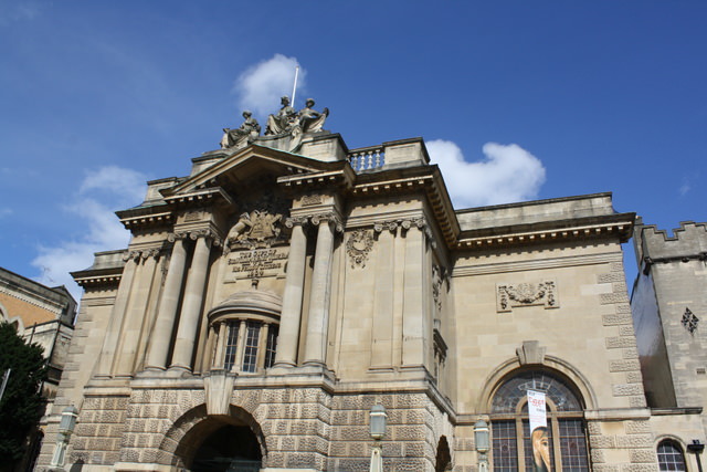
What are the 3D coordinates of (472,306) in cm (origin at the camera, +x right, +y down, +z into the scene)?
(492, 293, 2495)

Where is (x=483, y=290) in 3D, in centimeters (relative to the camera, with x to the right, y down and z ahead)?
(540, 225, 2508)

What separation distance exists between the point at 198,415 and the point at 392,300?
7.50m

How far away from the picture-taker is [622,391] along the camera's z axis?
21203mm

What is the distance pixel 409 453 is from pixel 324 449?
2.63m

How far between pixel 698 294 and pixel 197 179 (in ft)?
72.2

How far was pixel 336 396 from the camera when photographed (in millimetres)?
19406

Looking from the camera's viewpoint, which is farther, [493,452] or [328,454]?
[493,452]

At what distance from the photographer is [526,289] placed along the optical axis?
2423 centimetres

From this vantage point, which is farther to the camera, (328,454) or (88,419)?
(88,419)

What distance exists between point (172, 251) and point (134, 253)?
2696mm

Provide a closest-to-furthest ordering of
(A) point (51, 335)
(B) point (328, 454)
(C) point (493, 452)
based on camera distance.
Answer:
(B) point (328, 454) → (C) point (493, 452) → (A) point (51, 335)

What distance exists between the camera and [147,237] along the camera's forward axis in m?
26.0

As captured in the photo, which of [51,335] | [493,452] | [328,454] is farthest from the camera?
[51,335]

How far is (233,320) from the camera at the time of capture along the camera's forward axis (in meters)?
21.6

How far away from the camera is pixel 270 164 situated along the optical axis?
918 inches

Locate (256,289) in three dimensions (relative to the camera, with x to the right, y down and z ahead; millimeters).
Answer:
(-3649, 2002, 22734)

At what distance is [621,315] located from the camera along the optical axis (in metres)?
22.3

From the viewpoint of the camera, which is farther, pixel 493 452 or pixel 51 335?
pixel 51 335

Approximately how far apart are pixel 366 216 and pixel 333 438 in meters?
7.92

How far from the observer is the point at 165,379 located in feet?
67.5

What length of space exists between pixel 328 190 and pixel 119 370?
34.7 feet

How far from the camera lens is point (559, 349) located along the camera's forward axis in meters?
22.8
